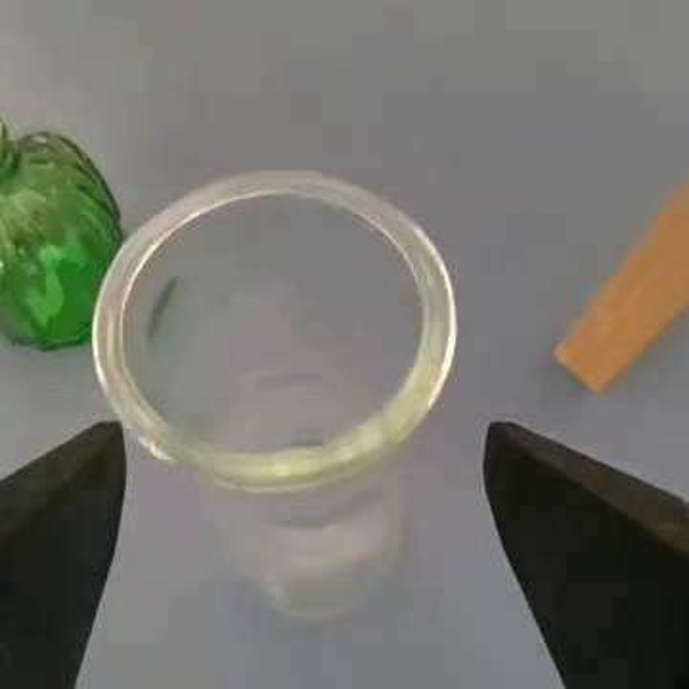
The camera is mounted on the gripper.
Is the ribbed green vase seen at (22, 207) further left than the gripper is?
yep
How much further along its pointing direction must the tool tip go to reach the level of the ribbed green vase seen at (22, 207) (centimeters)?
~11.2 cm
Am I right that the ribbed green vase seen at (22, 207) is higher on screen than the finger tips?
yep
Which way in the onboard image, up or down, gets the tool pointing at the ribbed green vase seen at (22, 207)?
up
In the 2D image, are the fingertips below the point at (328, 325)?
yep
